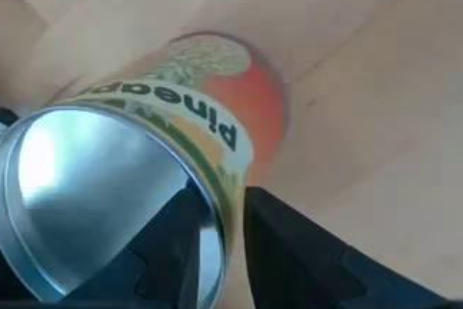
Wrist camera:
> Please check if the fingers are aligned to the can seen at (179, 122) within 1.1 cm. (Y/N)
N.
